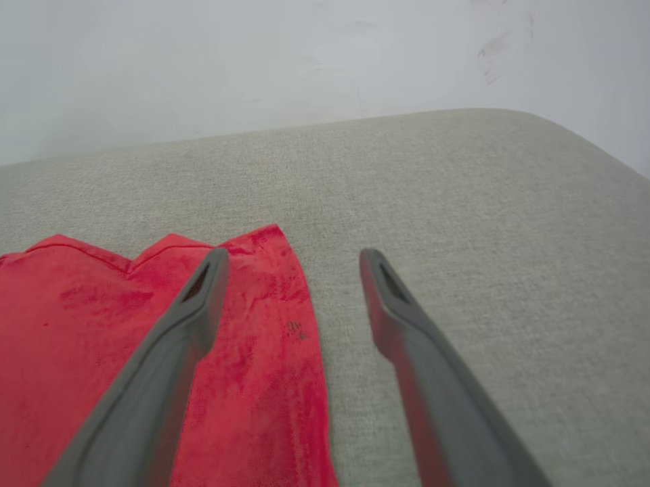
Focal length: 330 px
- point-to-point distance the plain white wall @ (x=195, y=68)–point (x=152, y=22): 7.8 cm
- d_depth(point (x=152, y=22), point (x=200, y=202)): 17.7 cm
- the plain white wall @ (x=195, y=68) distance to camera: 47.1 cm
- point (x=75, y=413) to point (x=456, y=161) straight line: 30.1 cm
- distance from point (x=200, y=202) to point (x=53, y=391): 15.4 cm
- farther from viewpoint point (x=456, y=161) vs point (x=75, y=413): Point (x=456, y=161)
